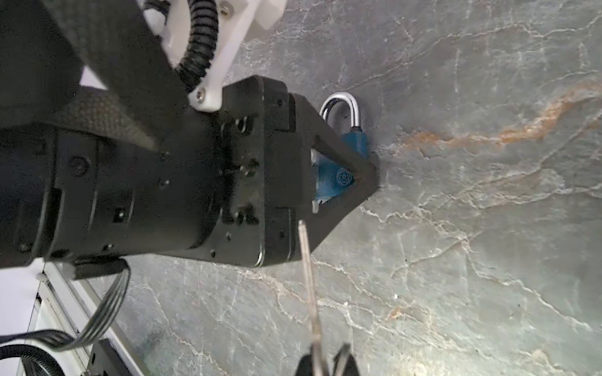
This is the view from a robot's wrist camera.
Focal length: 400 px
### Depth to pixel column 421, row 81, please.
22 cm

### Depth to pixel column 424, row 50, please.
22 cm

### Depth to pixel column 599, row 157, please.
16 cm

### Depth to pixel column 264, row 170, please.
15 cm

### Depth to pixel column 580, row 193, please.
16 cm

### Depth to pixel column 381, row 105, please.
24 cm

